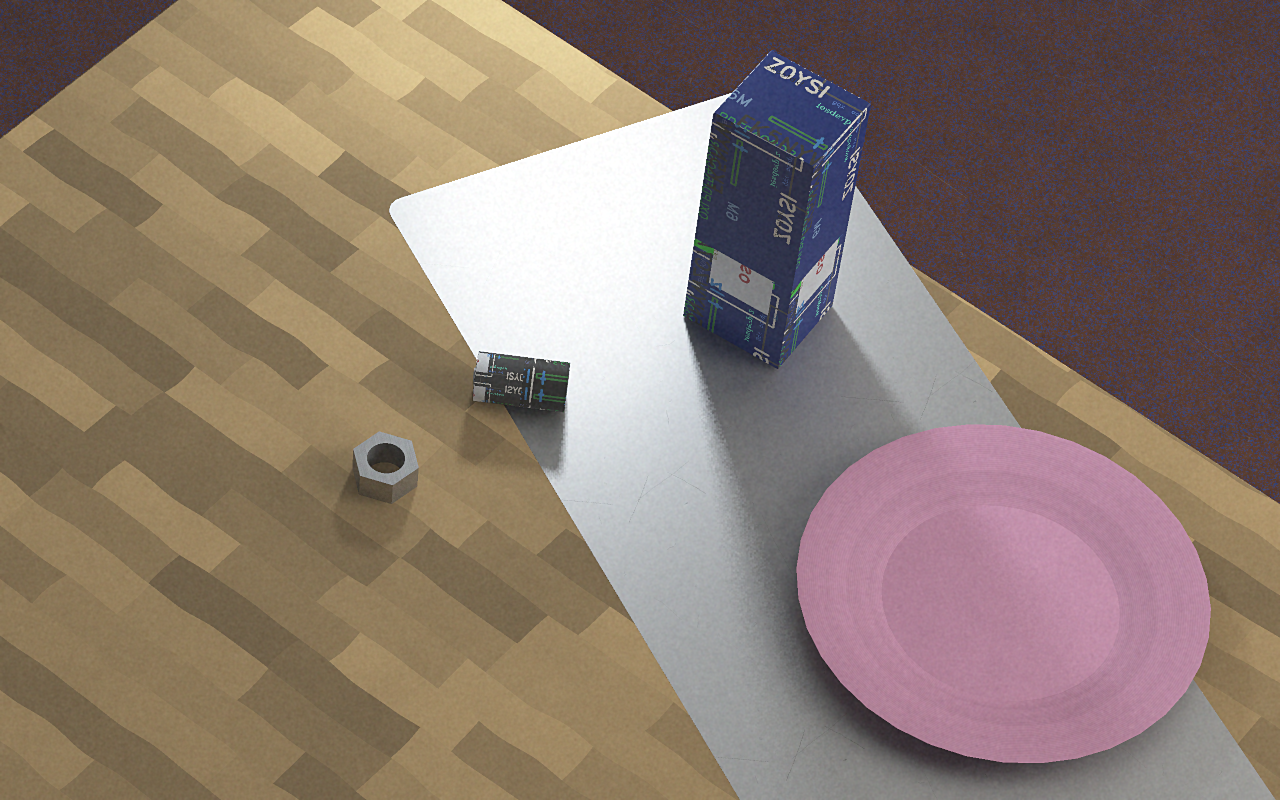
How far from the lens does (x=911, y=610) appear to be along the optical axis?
270.5 cm

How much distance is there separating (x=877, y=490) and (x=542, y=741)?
293mm

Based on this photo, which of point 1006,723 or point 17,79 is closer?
point 1006,723

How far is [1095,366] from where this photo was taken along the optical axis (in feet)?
13.121

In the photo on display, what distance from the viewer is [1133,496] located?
276.3 cm

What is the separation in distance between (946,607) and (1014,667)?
6.1 cm

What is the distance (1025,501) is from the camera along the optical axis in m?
2.765

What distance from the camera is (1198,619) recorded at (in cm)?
270.4

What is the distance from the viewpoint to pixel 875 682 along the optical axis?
2.655 m

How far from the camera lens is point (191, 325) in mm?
2804

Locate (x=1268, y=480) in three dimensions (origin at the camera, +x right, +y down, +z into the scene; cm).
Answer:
(58.4, 7.5, 393.1)

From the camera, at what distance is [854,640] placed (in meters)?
2.676

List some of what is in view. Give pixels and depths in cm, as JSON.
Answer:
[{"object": "battery", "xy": [521, 381], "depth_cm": 276.1}, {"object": "plate", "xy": [1003, 593], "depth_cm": 271.9}]

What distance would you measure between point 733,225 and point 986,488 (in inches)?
9.42

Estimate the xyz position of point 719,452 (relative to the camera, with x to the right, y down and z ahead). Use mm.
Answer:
(52, 34, 2776)

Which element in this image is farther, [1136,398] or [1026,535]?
[1136,398]

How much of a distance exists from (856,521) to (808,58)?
1.539 meters
